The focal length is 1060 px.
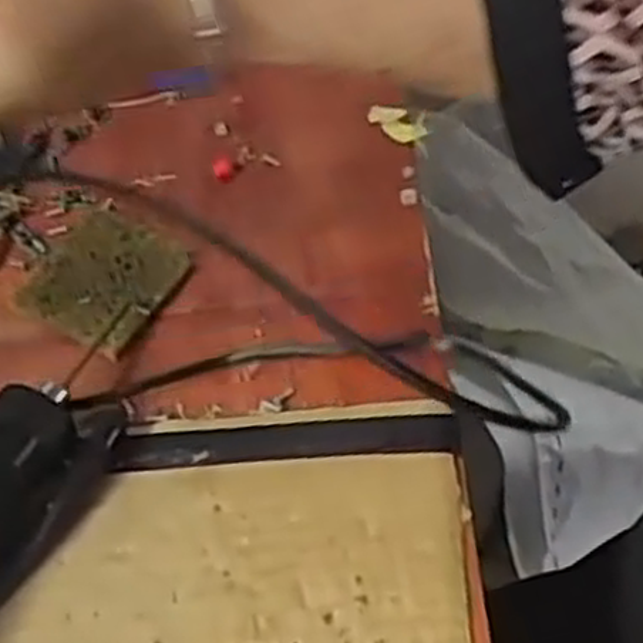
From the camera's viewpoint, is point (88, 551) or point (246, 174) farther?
point (246, 174)

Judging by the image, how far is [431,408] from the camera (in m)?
0.414

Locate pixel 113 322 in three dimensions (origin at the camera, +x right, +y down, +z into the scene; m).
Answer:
(-0.086, 0.001, 0.454)

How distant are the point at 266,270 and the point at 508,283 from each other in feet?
1.377

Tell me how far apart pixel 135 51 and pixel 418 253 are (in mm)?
172

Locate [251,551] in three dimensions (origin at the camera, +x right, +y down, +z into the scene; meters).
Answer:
(-0.025, 0.084, 0.388)

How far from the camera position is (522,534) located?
0.624 meters

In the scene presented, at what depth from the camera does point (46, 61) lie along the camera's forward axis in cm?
32.2

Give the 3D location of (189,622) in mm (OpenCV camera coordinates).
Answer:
(-46, 106, 375)

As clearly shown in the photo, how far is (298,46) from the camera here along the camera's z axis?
0.367 meters

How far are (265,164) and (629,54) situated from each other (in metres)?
0.193

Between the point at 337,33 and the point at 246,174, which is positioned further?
the point at 246,174

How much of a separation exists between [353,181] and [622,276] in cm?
26.9

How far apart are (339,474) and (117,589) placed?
9.0cm

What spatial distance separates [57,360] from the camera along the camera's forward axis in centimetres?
45.4

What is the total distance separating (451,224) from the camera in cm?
72.0

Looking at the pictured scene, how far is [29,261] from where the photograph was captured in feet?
1.601

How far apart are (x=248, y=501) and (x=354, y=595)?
56mm

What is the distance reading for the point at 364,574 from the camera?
1.235ft

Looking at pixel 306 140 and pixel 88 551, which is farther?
pixel 306 140

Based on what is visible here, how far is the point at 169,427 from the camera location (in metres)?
0.425
